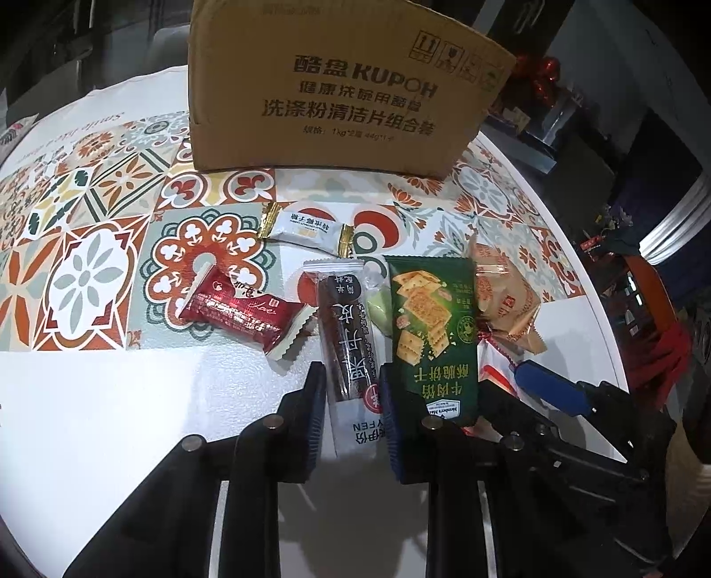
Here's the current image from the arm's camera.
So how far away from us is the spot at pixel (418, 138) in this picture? 19.4 centimetres.
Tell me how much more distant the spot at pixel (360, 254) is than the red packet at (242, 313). 5.7 centimetres.
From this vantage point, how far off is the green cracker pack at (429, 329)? 12.3 centimetres.
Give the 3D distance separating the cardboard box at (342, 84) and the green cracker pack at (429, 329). 16.2 centimetres.
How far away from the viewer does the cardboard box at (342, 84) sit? 13.8 centimetres.
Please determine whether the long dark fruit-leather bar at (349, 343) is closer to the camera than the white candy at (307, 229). Yes.
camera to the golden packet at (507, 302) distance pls 13.6 centimetres.
